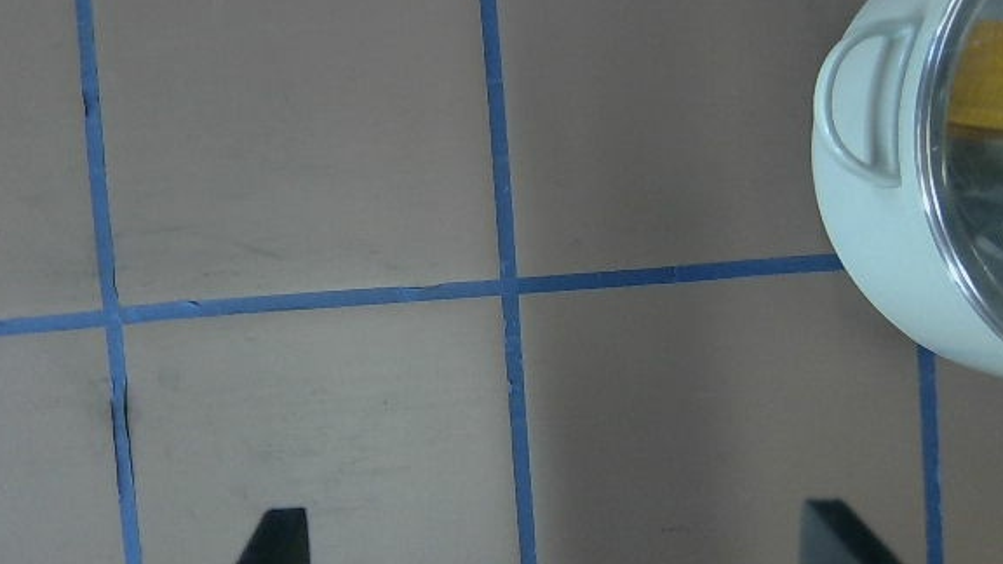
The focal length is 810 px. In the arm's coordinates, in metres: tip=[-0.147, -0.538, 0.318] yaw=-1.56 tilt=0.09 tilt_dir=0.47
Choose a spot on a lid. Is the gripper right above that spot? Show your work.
Lid: at (977, 117)
Spot straight below the gripper: (529, 318)
Offset right in the picture ~ 0.216 m
Offset up in the picture ~ 0.106 m
Picture right, in the arm's axes = (cos(yaw), sin(yaw)) = (cos(-1.56), sin(-1.56)) = (0.011, -1.000)
Picture up, in the arm's axes = (-sin(yaw), cos(yaw)) = (1.000, 0.011)
Move = offset right * picture right + offset up * picture up = 0.216 * (0.011, -1.000) + 0.106 * (1.000, 0.011) = (0.108, -0.215) m
New position = tip + move = (-0.147, -0.538) + (0.108, -0.215) = (-0.039, -0.753) m
Length of the move = sqrt(0.108**2 + (-0.215)**2) = 0.241 m
Lined up (within 0.02 m)? 0.241 >= 0.02, so no
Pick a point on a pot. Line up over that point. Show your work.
Pot: at (927, 84)
Spot straight below the gripper: (529, 318)
Offset right in the picture ~ 0.165 m
Offset up in the picture ~ 0.113 m
Picture right, in the arm's axes = (cos(yaw), sin(yaw)) = (cos(-1.56), sin(-1.56)) = (0.011, -1.000)
Picture up, in the arm's axes = (-sin(yaw), cos(yaw)) = (1.000, 0.011)
Move = offset right * picture right + offset up * picture up = 0.165 * (0.011, -1.000) + 0.113 * (1.000, 0.011) = (0.115, -0.164) m
New position = tip + move = (-0.147, -0.538) + (0.115, -0.164) = (-0.032, -0.702) m
Length of the move = sqrt(0.115**2 + (-0.164)**2) = 0.200 m
Lined up before the move (within 0.02 m)? 0.200 >= 0.02, so no
